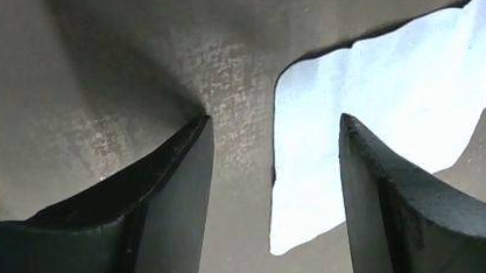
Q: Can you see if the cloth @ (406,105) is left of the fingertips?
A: no
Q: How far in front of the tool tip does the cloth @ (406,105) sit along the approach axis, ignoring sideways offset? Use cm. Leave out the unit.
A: 4.3
